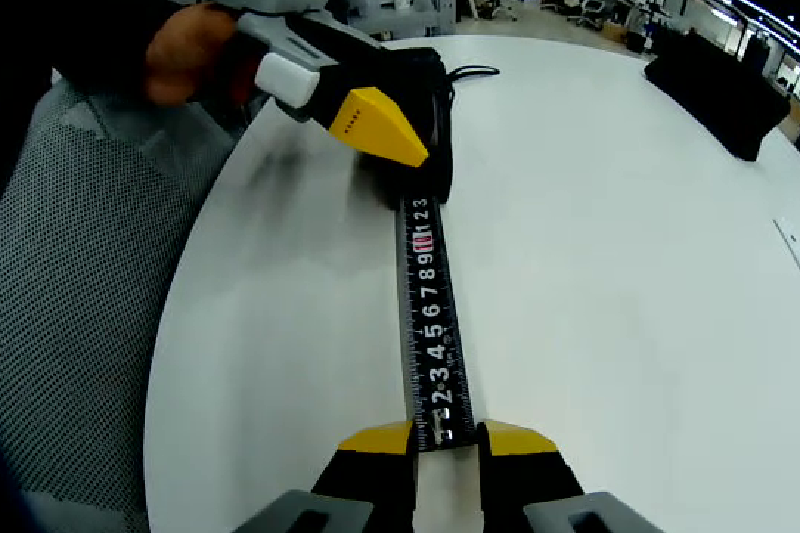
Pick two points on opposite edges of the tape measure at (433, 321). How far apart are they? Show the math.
Physical span ≈ 2.4 cm
Opposite edges: (401, 327), (455, 318)
Span in pixels = √((455 - 401)² + (327 - 318)²) = 55 px
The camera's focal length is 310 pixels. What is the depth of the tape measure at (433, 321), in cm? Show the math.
Depth = focal length · physical span / span in pixels = 310 · 2.4 / 55 = 13.5 cm
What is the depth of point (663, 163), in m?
0.227
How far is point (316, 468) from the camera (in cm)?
11.4
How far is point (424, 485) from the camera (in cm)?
11.2
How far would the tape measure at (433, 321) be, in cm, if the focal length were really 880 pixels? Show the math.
Depth = focal length · physical span / span in pixels = 880 · 2.4 / 55 = 38.4 cm
